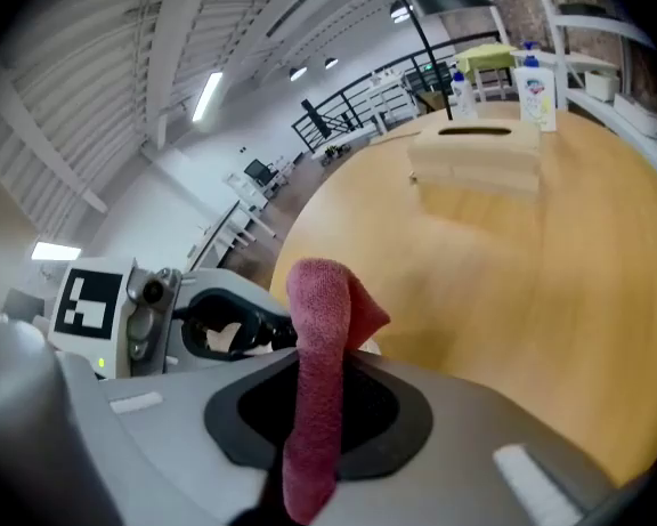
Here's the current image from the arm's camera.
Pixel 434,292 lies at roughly 7.9 inches from the camera.
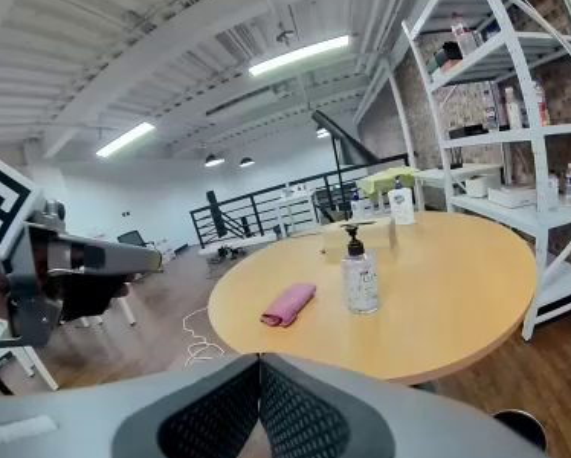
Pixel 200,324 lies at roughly 78.5 inches from the camera.
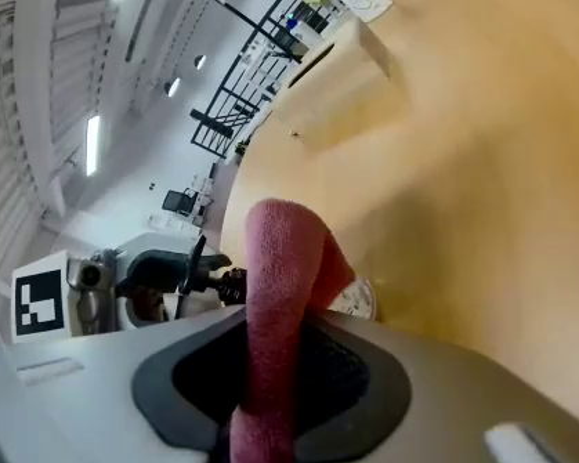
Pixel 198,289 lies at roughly 6.1 inches from the camera.
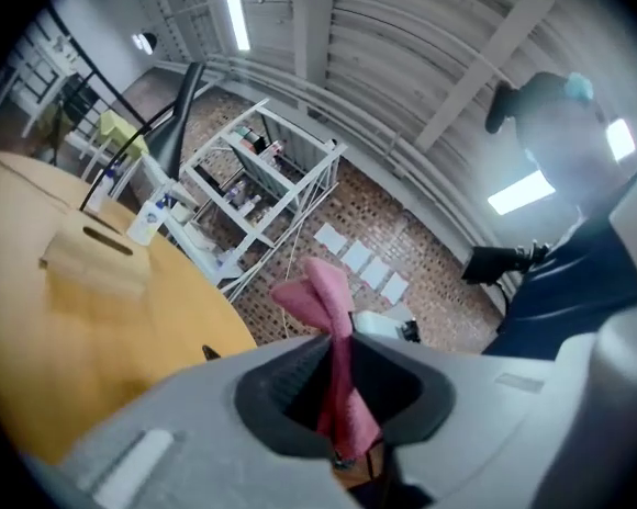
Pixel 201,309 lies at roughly 17.9 inches from the camera.
